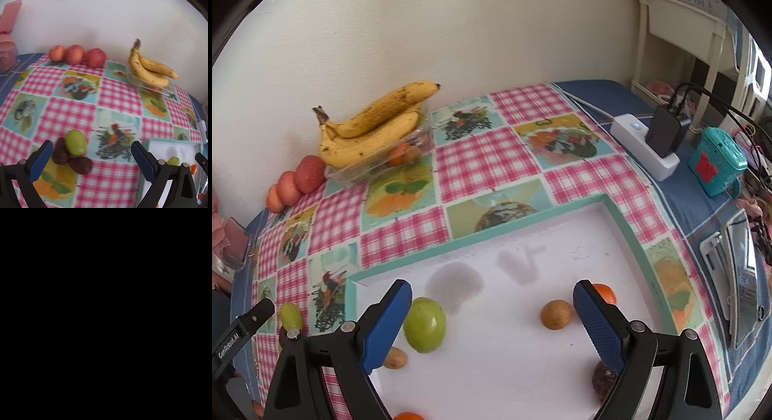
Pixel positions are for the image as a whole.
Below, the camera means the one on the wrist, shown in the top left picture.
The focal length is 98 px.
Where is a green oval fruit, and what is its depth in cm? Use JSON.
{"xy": [75, 142], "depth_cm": 16.1}
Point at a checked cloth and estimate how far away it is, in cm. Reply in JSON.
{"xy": [73, 99], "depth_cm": 23.7}
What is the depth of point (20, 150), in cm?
16.5
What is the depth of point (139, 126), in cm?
21.9
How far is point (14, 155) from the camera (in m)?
0.156
